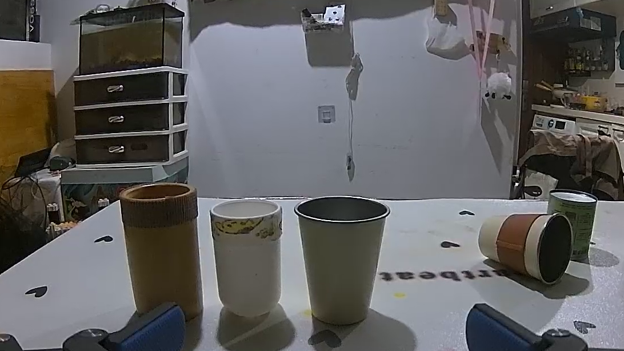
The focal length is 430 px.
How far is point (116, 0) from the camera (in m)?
1.238
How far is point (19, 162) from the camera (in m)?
1.113
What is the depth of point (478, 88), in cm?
131.4
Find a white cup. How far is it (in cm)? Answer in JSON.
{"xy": [245, 227], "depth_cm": 35.3}
